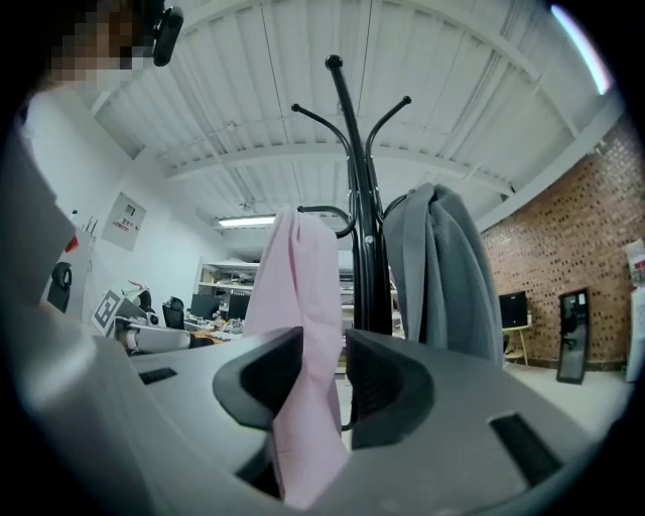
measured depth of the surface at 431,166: 1.37m
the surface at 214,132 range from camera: 1.18m
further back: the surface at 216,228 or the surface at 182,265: The surface at 216,228
